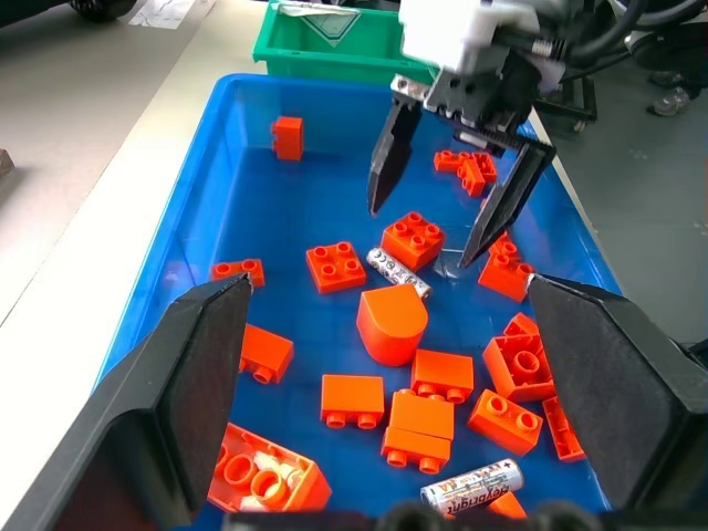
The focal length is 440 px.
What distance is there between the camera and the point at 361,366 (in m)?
0.23

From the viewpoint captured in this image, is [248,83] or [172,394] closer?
[172,394]

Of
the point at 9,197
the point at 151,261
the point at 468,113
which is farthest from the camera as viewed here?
the point at 9,197

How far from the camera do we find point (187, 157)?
243 millimetres

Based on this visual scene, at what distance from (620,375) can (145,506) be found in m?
0.07

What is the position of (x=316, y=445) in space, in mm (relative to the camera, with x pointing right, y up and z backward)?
(-18, -82, -200)

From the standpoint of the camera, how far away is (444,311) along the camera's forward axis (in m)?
0.26

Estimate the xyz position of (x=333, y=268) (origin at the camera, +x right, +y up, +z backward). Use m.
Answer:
(-0.013, 0.000, -0.255)

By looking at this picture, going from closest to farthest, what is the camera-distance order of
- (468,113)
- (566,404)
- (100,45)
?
(566,404) → (468,113) → (100,45)

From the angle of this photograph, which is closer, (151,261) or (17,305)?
(151,261)

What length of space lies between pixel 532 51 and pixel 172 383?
7.90 inches

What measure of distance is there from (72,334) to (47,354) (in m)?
0.01

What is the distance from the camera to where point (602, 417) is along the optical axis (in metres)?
0.07

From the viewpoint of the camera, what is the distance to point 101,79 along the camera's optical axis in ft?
1.33

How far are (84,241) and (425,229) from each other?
0.712ft

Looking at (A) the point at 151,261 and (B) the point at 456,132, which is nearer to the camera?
(A) the point at 151,261

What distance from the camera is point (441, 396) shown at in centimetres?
21.1

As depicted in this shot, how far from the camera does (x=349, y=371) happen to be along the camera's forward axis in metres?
0.23

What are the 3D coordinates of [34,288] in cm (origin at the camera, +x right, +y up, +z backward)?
(-18.5, -1.2, -24.7)

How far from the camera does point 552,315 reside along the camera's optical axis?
0.09 meters

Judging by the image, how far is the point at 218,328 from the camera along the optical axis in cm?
7.8

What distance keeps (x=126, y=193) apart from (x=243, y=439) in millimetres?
213

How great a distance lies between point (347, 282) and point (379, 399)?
0.255 feet
